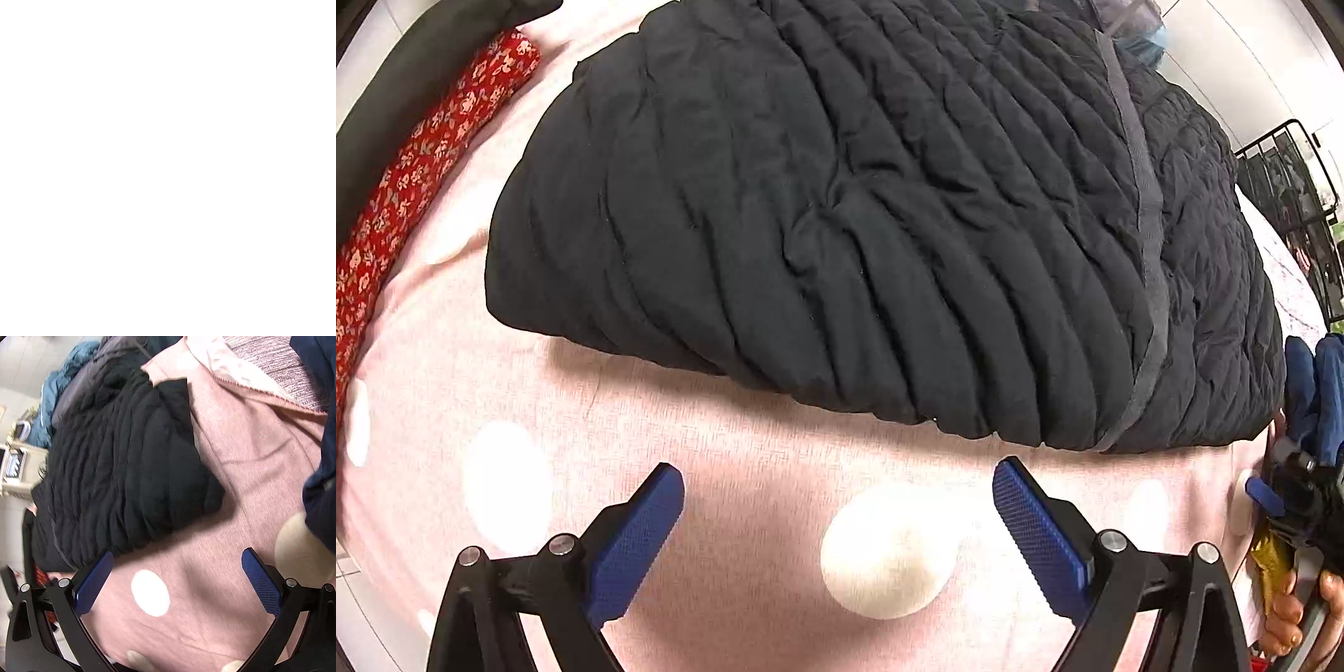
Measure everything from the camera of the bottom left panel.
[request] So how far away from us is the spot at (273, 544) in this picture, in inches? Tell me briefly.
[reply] Somewhere near 4.3 inches.
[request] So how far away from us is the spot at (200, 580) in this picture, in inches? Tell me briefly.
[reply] Somewhere near 6.1 inches.
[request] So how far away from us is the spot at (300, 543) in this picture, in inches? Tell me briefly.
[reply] Somewhere near 3.8 inches.
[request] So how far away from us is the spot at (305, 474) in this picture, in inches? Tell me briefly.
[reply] Somewhere near 3.8 inches.
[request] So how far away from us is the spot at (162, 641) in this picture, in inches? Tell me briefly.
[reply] Somewhere near 7.1 inches.
